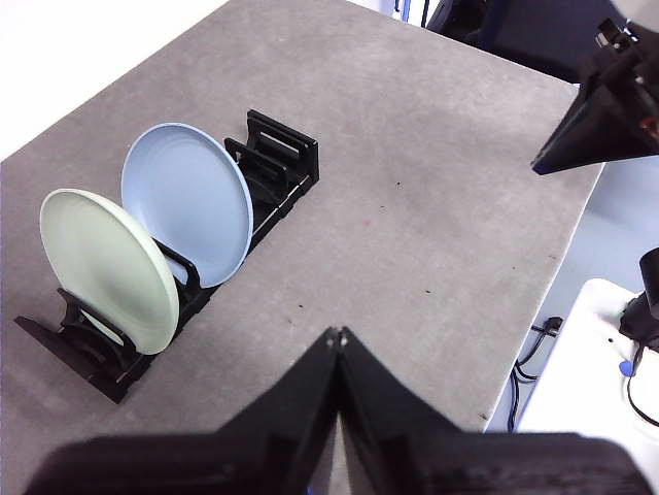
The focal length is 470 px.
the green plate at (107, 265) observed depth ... 53.1 cm
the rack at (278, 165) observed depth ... 62.4 cm
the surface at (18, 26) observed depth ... 65.1 cm
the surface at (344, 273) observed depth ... 62.2 cm
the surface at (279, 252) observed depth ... 64.1 cm
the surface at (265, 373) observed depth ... 54.6 cm
